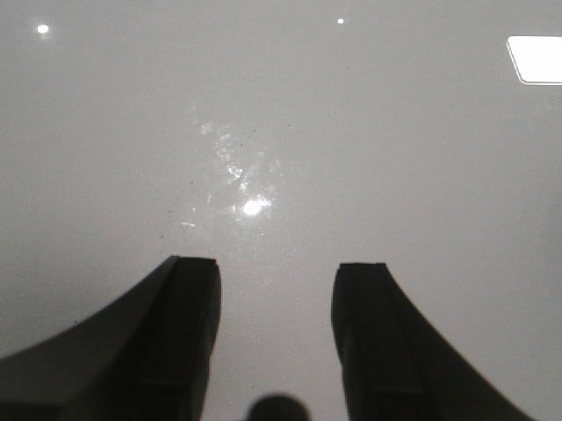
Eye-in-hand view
Input: When you look at this picture and think about how far things are from the camera, which would you say is nearer, the spot at pixel (31,256) or the spot at pixel (133,328)?
Output: The spot at pixel (133,328).
Input: For the log: distance between the spot at pixel (262,269) and the spot at pixel (133,328)? I need it in millimeters. A rough figure will do.
Output: 220 millimetres.
Input: distance from camera to the spot at pixel (154,318)? I need it in millimeters. A rough figure will do.
Output: 89 millimetres.
Input: The spot at pixel (184,195) or the spot at pixel (445,307): which one is farther away from the camera?
Output: The spot at pixel (184,195).
Input: Depth to the spot at pixel (92,339), please. I need it in millimeters. A rough figure will do.
Output: 76 millimetres.
Input: So how far away from us is the spot at pixel (262,269) in this picture? I need it in millimeters. A rough figure will do.
Output: 297 millimetres.
Input: I want to know how far the spot at pixel (31,256) is from the spot at pixel (184,195). I need it in millimeters. A rough figure will do.
Output: 113 millimetres.
